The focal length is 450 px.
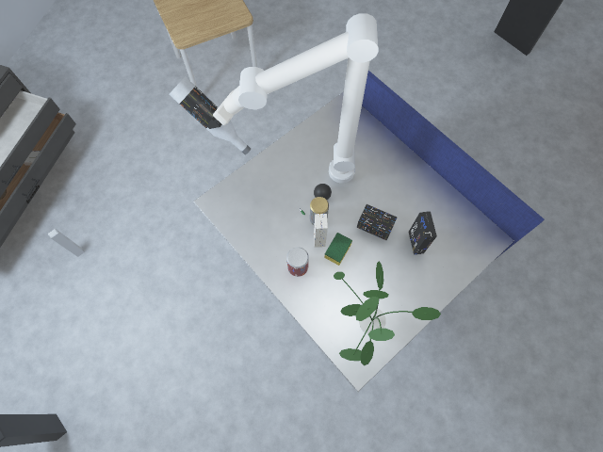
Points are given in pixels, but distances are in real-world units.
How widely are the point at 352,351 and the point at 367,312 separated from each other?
0.201 m

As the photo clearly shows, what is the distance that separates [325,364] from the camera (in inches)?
84.18

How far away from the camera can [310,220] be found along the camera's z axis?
5.420ft

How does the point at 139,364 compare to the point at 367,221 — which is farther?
the point at 139,364

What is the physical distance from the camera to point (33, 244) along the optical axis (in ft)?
7.802

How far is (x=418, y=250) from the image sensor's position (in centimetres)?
157.6

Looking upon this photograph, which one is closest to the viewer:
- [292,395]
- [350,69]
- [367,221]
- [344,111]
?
[350,69]

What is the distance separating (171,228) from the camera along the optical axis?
2.411 meters

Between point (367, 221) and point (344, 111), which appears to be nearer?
point (344, 111)

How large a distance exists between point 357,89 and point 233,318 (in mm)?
1375

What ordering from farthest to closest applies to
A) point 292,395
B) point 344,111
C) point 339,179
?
point 292,395, point 339,179, point 344,111

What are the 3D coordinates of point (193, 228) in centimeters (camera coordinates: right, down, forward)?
(-58.0, 1.3, 241.0)

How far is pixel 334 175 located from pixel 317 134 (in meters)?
0.219

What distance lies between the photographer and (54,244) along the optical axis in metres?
2.378

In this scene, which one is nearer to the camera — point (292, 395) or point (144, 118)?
point (292, 395)

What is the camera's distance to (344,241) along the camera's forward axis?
1.590m

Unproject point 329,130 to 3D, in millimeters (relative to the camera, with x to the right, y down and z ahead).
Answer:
(113, -388, 1818)

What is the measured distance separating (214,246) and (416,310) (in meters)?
1.377

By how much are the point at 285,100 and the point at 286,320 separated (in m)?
1.337

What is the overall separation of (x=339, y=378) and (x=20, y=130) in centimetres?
199.0

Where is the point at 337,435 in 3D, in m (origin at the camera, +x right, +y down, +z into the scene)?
(0.164, 0.945, 2.021)

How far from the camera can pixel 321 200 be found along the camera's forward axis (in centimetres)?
156.3

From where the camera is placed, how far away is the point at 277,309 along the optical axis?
2.241 metres
